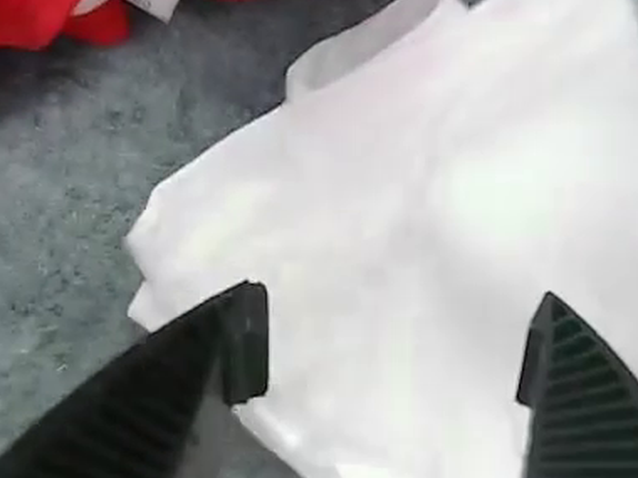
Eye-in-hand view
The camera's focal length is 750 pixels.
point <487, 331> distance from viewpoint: 21.2cm
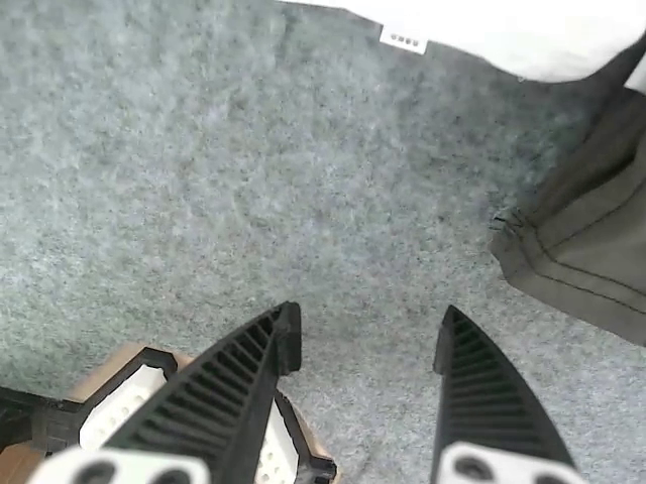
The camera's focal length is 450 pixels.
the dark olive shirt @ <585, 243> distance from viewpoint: 14.0cm
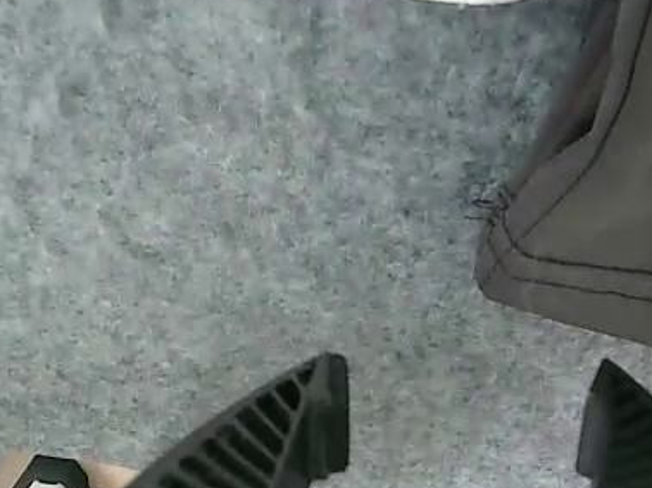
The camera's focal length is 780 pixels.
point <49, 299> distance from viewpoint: 22.9cm
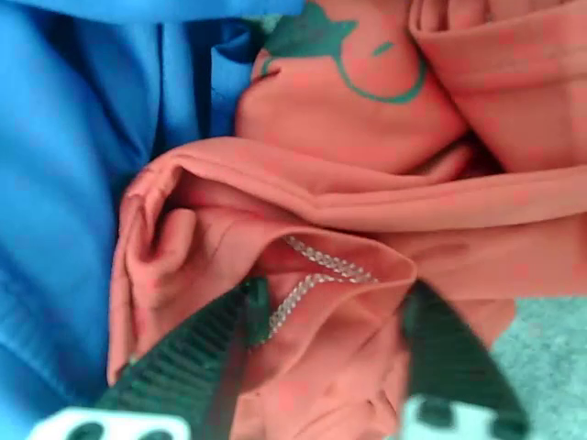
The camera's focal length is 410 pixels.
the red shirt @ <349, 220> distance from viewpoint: 9.8cm
